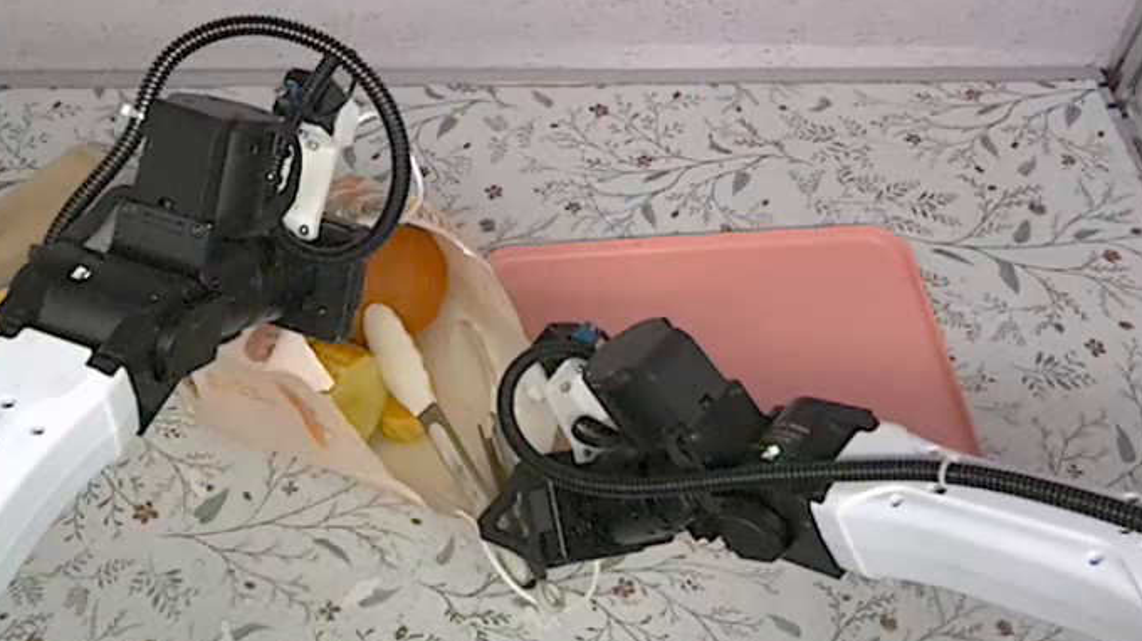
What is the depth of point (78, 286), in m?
0.557
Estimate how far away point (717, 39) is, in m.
1.266
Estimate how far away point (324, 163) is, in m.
0.720
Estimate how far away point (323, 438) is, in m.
0.825
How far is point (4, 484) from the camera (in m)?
0.485
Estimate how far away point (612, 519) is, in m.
0.739
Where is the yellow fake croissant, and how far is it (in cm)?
(351, 378), 88.1 cm
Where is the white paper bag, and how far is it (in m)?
(482, 344), 0.959 m
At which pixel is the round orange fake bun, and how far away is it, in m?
(405, 272), 0.932 m
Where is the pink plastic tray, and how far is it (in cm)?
(857, 326), 105.9 cm
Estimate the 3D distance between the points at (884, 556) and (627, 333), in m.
0.183
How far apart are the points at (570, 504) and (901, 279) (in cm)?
47.2
